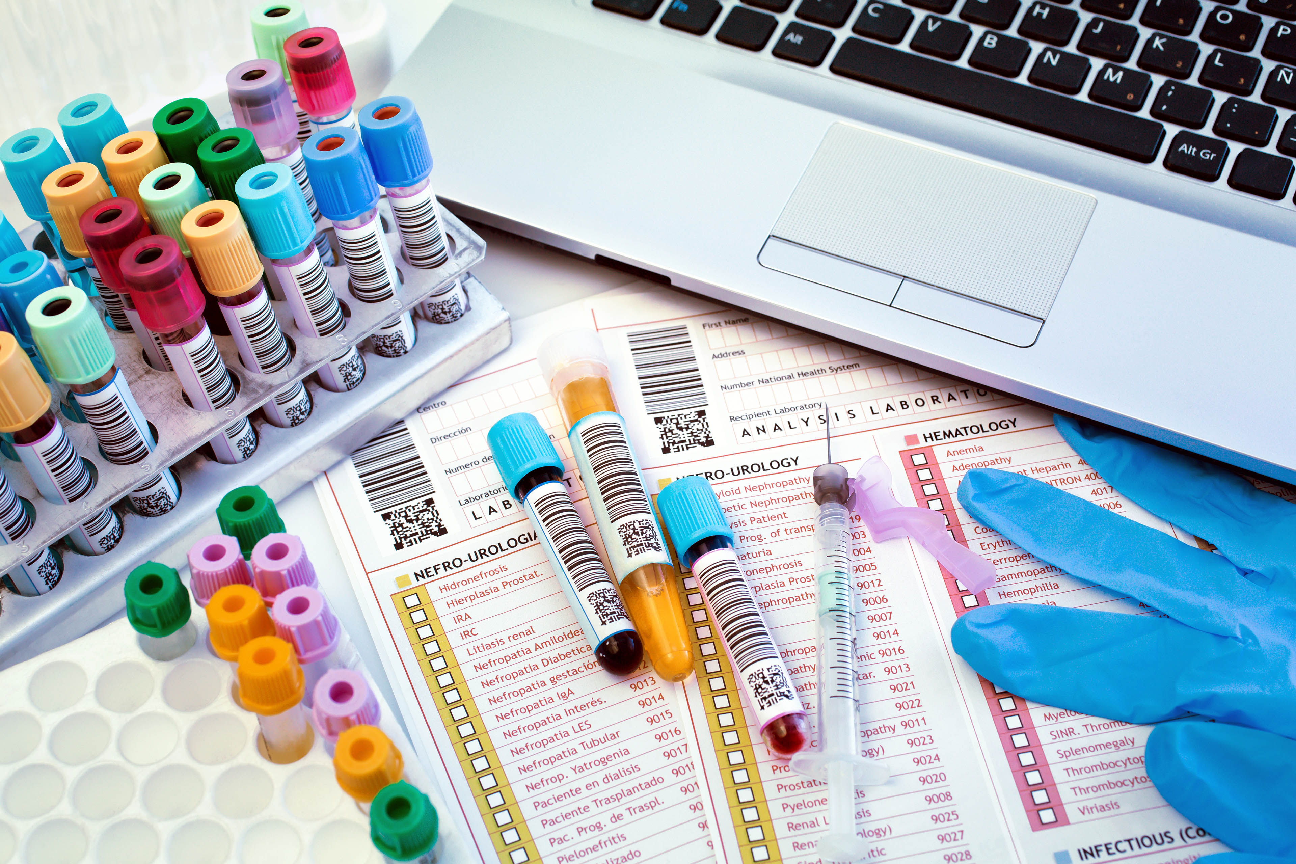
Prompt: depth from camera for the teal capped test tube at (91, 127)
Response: 413 millimeters

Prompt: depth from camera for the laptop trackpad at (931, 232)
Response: 475 millimeters

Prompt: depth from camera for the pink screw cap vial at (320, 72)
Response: 427 millimeters

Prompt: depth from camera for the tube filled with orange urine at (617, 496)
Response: 444 millimeters

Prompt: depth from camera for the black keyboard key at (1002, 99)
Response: 491 millimeters

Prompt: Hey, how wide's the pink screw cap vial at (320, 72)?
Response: 17 millimeters

